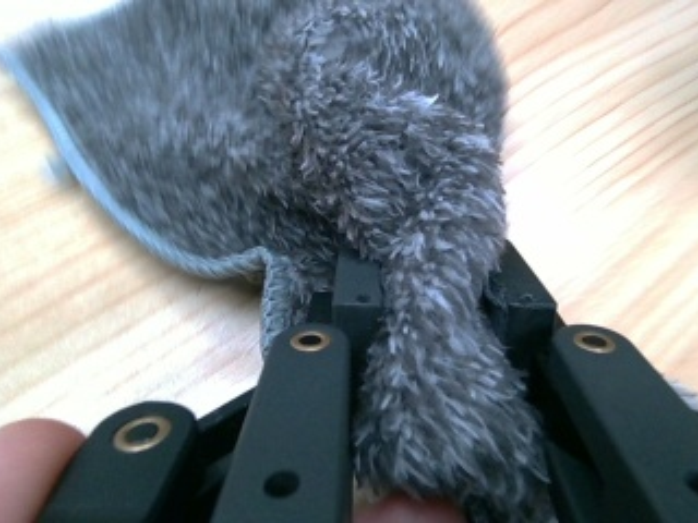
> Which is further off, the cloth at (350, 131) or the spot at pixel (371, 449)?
The cloth at (350, 131) is farther.
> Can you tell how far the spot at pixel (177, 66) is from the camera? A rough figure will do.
Close to 150 millimetres.
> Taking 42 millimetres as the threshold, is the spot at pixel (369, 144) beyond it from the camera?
Yes
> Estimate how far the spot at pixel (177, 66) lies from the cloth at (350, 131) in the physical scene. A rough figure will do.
Looks like 84 millimetres.
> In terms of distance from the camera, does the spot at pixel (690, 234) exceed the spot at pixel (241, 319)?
Yes
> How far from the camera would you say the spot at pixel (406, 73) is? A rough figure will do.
It's roughly 112 millimetres from the lens.
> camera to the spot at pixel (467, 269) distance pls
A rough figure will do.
It's about 81 millimetres away.
